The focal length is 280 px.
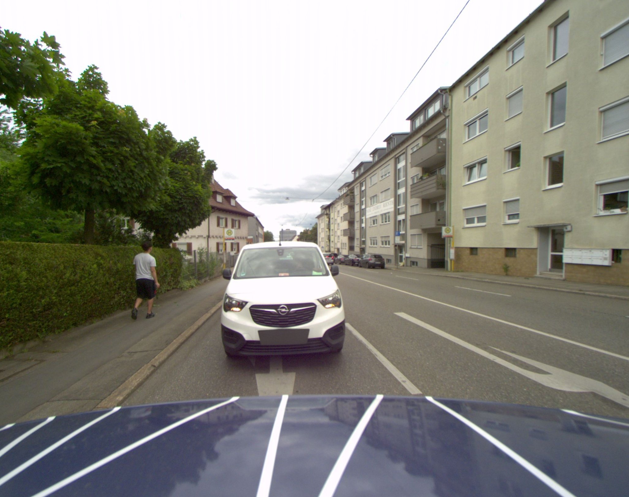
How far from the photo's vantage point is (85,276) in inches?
190

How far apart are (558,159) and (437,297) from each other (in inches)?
448

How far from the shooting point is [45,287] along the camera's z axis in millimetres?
3938

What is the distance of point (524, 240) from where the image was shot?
16.0 metres

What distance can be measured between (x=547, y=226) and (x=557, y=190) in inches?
66.4

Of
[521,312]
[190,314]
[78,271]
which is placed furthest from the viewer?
[521,312]

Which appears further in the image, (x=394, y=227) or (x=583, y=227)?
(x=394, y=227)

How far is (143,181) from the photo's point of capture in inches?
229

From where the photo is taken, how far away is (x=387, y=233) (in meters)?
34.3

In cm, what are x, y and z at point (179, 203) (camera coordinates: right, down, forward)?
(-456, -151, 901)

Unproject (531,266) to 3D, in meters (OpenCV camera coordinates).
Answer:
(10.95, 0.93, 15.61)

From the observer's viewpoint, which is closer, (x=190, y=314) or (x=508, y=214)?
(x=190, y=314)

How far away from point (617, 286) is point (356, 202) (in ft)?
120

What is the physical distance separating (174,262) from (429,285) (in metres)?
11.3

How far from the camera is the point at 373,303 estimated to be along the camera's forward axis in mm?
8973

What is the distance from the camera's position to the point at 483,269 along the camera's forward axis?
747 inches

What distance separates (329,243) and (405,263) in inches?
1618

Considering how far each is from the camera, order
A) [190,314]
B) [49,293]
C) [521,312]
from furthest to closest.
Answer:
[521,312]
[190,314]
[49,293]

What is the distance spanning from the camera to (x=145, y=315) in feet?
19.2

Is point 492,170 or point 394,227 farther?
point 394,227

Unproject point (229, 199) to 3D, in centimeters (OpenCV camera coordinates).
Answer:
(-1058, -590, 3337)

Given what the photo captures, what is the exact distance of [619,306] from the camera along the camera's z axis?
9.13m

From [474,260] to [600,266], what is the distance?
727 centimetres
